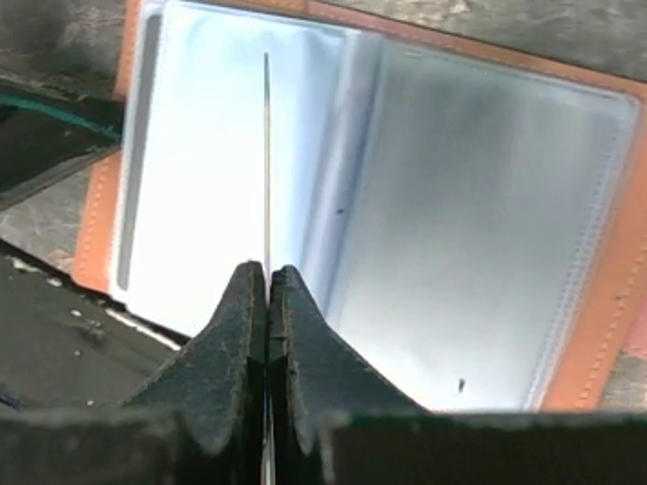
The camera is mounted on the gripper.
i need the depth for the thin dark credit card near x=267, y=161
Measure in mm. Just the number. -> 202
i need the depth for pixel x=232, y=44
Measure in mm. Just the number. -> 198
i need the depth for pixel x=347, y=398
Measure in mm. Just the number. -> 83
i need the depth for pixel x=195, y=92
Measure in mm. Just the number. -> 205
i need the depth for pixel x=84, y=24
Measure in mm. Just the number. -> 222
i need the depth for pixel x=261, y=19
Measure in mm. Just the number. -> 193
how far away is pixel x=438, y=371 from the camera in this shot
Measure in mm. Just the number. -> 205
